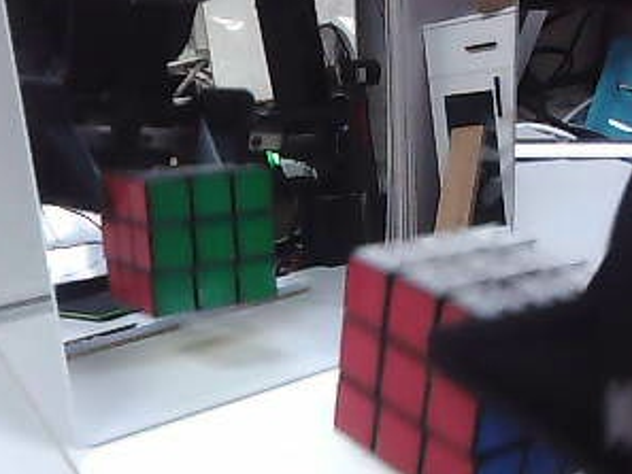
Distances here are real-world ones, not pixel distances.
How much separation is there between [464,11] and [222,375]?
163 mm

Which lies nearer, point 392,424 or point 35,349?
point 392,424

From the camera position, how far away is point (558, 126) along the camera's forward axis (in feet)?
2.435

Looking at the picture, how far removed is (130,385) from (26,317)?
71 millimetres

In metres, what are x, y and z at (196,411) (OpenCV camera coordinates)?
(-0.042, 0.062, 0.337)

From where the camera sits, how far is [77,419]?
325mm

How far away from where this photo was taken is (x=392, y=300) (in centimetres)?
26.0

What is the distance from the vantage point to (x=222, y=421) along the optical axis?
33.5 cm

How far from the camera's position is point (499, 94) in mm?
372

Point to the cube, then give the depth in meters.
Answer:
[420, 375], 0.255 meters

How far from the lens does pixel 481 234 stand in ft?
0.950

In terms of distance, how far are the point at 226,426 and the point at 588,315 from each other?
0.164 meters

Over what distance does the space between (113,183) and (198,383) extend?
85 mm

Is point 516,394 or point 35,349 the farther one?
point 35,349

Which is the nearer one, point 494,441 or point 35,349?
point 494,441

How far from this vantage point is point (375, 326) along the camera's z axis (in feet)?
0.878

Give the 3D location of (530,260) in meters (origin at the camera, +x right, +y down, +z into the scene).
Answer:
(0.059, 0.007, 0.265)

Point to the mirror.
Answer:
(241,49)

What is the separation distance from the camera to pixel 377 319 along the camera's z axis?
26.6 centimetres
